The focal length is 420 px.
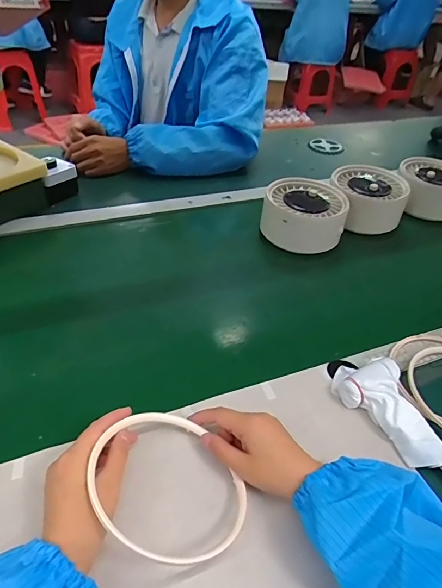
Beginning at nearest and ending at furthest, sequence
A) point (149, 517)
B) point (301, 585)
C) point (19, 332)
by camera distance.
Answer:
1. point (301, 585)
2. point (149, 517)
3. point (19, 332)

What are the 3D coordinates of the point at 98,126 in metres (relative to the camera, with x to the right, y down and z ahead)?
(-0.264, -0.363, 0.911)

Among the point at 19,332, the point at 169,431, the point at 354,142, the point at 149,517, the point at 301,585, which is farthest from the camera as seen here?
the point at 354,142

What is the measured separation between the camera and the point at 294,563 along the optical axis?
345 mm

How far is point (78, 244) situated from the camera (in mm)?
811

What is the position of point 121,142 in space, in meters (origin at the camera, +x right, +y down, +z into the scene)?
(-0.198, -0.302, 0.834)

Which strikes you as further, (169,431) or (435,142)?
(435,142)

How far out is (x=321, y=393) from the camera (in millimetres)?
481

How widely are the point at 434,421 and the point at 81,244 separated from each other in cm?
66.1

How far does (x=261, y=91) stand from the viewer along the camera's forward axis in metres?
0.900

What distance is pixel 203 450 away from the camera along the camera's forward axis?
16.12 inches

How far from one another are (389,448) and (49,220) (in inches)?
24.58

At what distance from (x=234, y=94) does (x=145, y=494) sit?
2.614 ft

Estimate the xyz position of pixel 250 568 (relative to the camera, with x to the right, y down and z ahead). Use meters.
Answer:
(0.024, 0.226, 0.346)

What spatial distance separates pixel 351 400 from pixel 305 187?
41.3cm

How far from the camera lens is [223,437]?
16.14 inches

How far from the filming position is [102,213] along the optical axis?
2.504 ft

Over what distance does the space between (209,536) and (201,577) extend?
0.097 feet

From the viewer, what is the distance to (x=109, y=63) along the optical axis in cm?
106.7

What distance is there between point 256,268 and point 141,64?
58.8 centimetres

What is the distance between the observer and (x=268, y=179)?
0.912 m

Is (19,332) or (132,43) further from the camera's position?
(132,43)

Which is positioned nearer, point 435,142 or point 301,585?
point 301,585
